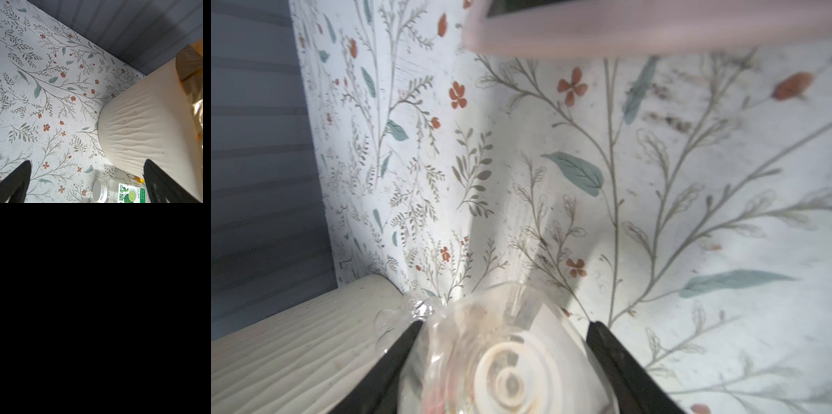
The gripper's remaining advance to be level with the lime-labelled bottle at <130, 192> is four inches.
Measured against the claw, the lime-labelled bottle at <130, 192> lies right.
